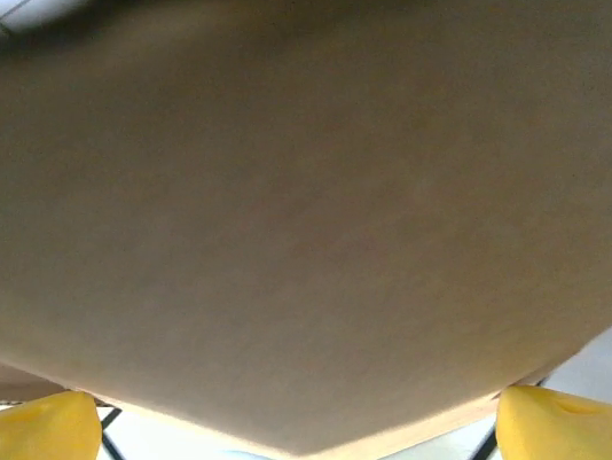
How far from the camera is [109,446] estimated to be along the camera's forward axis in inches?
6.00

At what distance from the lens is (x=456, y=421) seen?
123 mm

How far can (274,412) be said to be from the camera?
0.09 metres

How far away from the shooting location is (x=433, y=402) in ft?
0.34

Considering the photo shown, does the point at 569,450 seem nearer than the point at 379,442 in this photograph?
Yes

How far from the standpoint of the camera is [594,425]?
0.07 meters

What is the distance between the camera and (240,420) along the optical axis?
0.292 ft

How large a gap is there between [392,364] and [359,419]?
0.02 metres

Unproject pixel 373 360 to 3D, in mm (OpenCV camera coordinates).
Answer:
(12, 24, 84)

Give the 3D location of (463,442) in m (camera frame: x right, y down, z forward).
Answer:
(0.047, 0.064, 0.134)

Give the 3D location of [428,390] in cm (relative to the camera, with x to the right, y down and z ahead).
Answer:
(2.6, 3.5, 9.7)

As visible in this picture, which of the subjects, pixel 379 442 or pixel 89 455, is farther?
pixel 379 442

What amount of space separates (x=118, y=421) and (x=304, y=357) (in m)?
0.11

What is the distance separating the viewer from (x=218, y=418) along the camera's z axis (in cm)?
8.6

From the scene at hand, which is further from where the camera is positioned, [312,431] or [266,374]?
[312,431]

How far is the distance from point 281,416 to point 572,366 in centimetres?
9.7

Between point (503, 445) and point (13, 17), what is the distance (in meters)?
0.39

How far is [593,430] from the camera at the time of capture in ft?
0.23

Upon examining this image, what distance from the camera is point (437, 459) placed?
0.13m

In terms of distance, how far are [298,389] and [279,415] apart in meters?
0.01

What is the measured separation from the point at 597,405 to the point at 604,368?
71 millimetres
